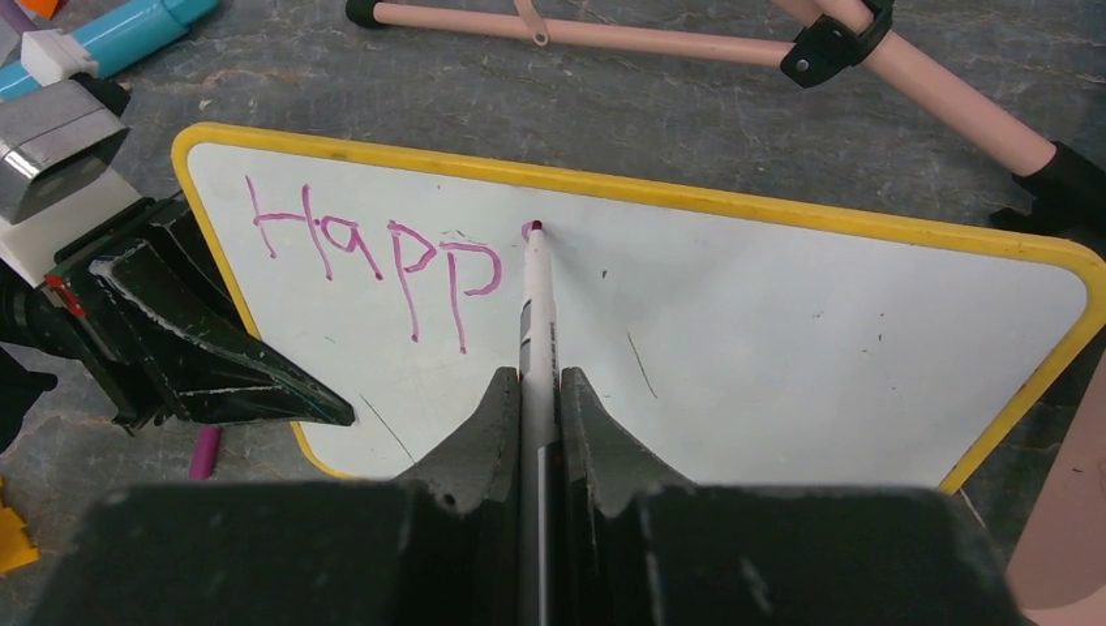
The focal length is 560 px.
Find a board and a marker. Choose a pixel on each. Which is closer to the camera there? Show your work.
Board: at (811, 344), depth ≈ 18.4 cm
Marker: at (539, 384), depth ≈ 12.6 cm
Comparison: 12.6 < 18.4
Closer to the camera: marker
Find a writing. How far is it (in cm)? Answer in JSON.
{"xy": [412, 247], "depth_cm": 20.2}
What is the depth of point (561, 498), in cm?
9.7
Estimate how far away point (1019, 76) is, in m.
0.34
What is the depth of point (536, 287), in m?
0.16
